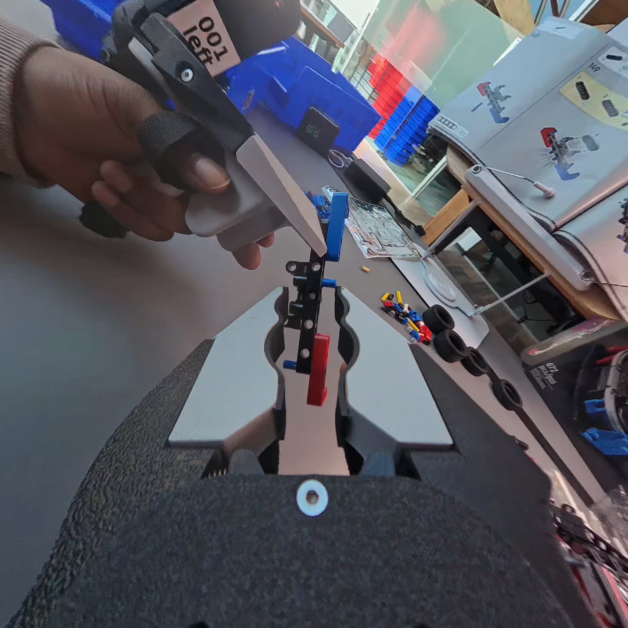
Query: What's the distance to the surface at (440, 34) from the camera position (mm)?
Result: 3580mm from the camera.
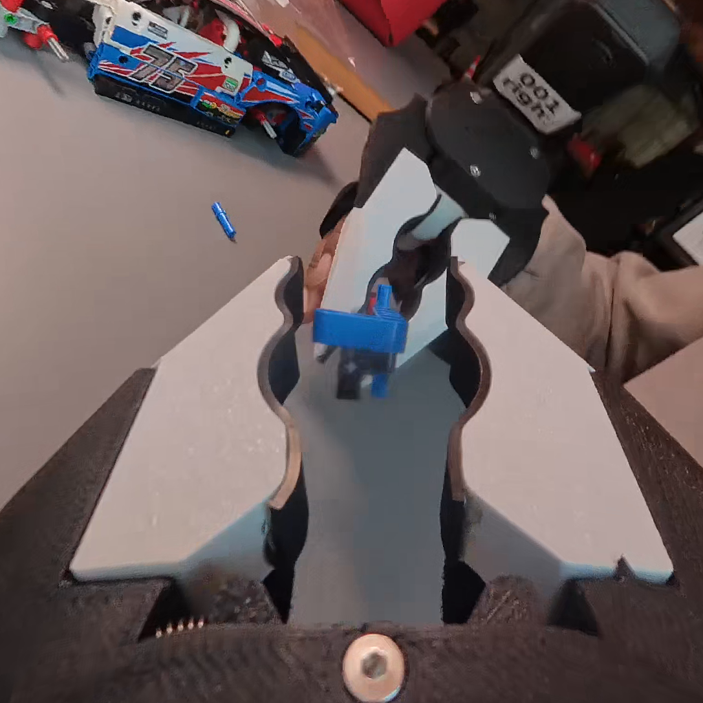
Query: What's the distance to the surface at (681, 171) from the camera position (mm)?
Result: 1151mm from the camera.
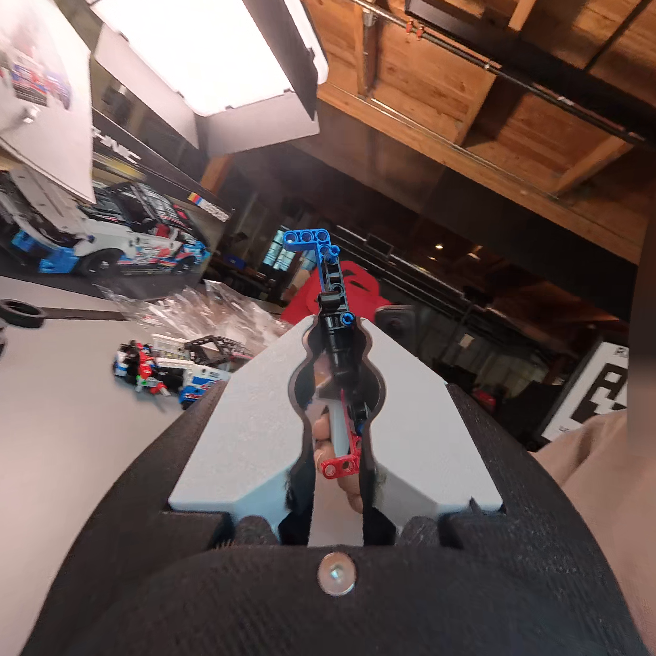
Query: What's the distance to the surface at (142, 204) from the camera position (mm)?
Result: 573mm from the camera.
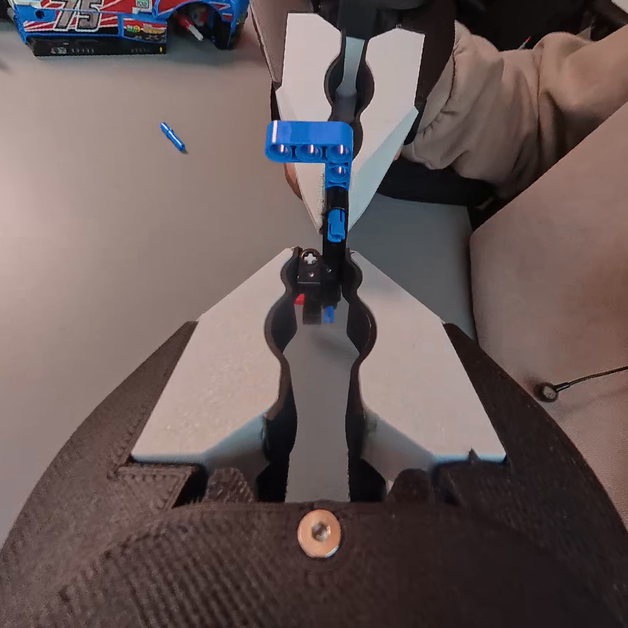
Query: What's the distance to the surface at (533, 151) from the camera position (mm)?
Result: 310mm from the camera.
